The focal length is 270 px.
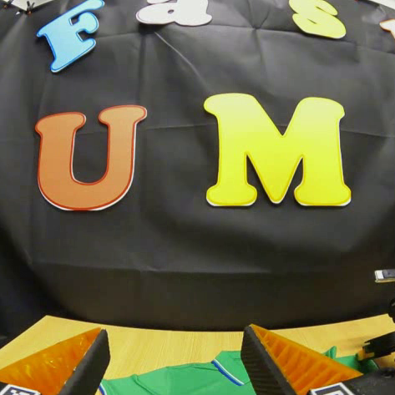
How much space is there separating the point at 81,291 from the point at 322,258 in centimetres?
59.6

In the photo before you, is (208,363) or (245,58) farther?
(245,58)

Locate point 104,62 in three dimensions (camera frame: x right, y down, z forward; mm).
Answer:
(-274, -485, 695)

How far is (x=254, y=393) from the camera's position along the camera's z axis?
0.312 meters

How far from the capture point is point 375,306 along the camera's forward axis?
550mm

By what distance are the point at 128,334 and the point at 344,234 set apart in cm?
57.0

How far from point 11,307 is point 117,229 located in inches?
18.02

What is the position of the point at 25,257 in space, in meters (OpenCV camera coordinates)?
(-0.453, 0.171, 0.582)

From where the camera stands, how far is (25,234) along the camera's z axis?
0.587m

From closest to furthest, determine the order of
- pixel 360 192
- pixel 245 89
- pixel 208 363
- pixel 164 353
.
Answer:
pixel 208 363
pixel 164 353
pixel 360 192
pixel 245 89

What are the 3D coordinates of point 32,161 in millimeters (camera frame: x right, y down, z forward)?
(-450, -124, 634)

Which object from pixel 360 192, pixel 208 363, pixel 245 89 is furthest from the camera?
pixel 245 89

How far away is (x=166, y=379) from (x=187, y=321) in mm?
223

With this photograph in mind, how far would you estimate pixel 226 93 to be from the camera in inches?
25.03

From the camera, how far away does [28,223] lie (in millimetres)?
593

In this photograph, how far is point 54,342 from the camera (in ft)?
1.444

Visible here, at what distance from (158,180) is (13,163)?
1.402ft

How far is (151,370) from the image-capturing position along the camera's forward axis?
387 mm

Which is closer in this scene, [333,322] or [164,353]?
[164,353]

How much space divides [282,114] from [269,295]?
1.612 feet

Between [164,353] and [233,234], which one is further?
[233,234]

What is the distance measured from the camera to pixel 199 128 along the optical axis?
62.2 centimetres

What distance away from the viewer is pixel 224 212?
22.87 inches
